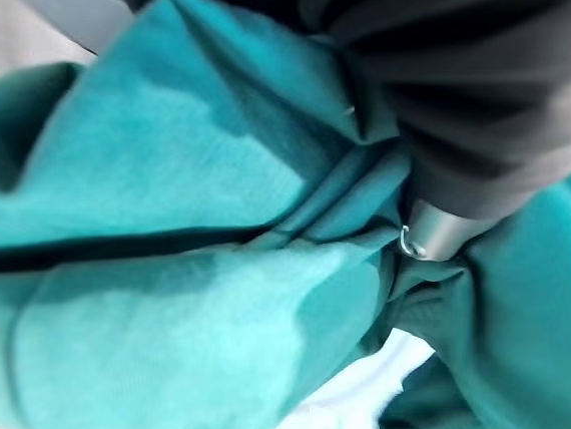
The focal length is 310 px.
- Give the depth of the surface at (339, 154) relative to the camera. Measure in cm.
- 7.9 cm
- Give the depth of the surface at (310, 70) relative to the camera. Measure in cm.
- 7.1 cm
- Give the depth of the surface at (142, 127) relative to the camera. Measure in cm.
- 6.7 cm
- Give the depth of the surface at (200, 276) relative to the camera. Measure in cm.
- 7.7 cm
